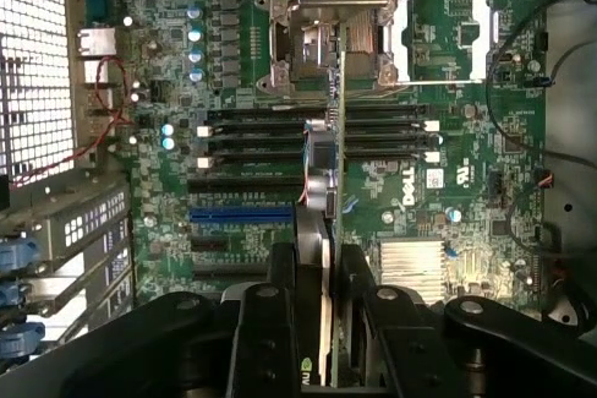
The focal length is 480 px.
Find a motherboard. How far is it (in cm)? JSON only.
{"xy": [226, 92], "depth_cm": 32.6}
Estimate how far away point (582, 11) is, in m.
0.325
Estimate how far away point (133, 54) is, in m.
0.326
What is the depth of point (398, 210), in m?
0.327
